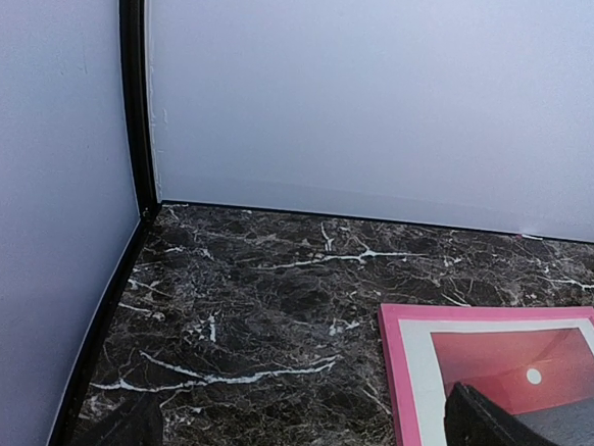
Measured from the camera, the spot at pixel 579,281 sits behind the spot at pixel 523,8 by 14 cm.
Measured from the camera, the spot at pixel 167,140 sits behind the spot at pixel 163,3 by 13 cm.
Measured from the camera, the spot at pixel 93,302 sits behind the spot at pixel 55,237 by 10 cm.
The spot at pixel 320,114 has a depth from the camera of 53 cm.
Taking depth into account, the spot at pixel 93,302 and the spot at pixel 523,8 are 80 cm apart.
